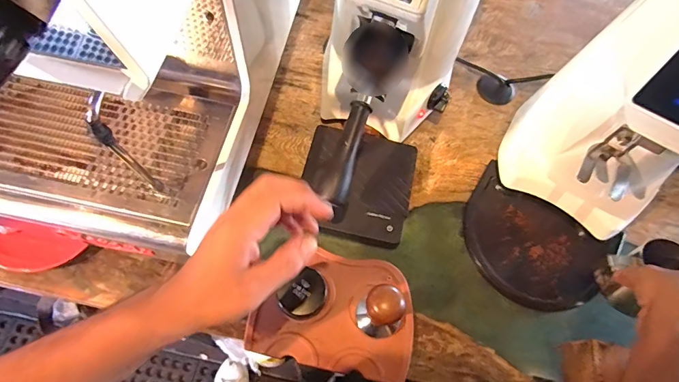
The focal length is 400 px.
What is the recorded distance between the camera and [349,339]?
0.504 meters

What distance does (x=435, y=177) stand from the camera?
61.3 centimetres

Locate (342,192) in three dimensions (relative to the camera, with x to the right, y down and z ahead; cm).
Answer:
(0.4, 0.2, 47.7)

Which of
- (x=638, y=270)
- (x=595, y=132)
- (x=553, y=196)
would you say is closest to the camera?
(x=638, y=270)

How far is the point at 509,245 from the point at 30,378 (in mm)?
553

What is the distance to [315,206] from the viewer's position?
1.092 ft

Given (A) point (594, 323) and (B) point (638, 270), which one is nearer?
(B) point (638, 270)

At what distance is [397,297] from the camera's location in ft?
1.477

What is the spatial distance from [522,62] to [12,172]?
30.85 inches

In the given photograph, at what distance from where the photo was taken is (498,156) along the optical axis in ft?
2.042

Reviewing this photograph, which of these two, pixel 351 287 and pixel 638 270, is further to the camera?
pixel 351 287

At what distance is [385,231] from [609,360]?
0.283 m

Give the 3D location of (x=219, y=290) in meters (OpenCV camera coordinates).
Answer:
(-0.089, 0.074, 0.294)

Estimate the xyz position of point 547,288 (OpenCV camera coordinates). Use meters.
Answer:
(0.289, 0.135, 0.550)

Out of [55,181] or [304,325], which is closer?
[55,181]

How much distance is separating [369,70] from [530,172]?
27.5cm

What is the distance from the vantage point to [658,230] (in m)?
0.601

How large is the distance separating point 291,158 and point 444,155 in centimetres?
24.3

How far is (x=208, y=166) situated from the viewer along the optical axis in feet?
1.488

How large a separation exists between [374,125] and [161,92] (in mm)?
299

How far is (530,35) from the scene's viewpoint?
0.754m

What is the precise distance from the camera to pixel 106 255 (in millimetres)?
522

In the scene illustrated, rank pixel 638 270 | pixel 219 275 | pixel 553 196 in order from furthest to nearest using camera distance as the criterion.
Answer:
pixel 553 196 > pixel 638 270 > pixel 219 275
